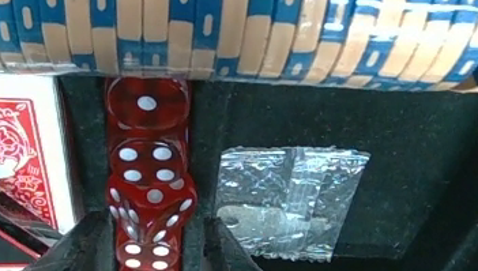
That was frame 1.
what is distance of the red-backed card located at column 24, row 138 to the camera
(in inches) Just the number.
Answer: 4.8
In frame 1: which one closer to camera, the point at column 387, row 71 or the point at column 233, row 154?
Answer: point at column 387, row 71
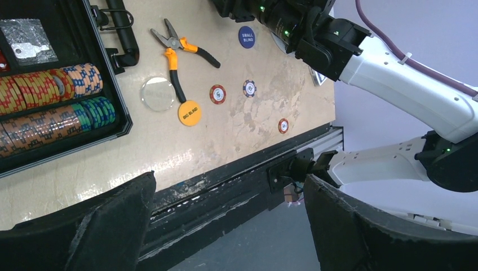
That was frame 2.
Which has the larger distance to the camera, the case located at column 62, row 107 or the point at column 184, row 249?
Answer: point at column 184, row 249
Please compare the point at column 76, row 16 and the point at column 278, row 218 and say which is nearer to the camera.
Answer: point at column 76, row 16
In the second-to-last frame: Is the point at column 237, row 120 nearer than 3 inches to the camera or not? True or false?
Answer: False
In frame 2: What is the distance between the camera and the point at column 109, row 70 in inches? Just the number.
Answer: 12.6
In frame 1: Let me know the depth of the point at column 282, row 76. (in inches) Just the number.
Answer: 3.4
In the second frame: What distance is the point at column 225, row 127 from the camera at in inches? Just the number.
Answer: 20.5
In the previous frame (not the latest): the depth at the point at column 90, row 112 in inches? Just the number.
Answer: 4.9
